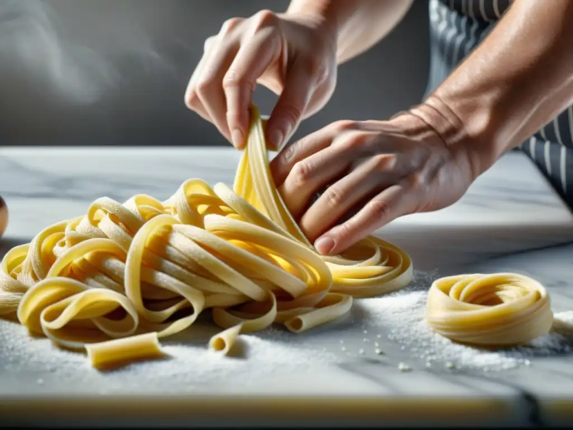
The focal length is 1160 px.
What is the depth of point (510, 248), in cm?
83.5
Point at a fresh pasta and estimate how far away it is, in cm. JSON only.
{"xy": [489, 308], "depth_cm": 67.2}
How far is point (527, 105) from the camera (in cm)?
81.4
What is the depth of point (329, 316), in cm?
70.0
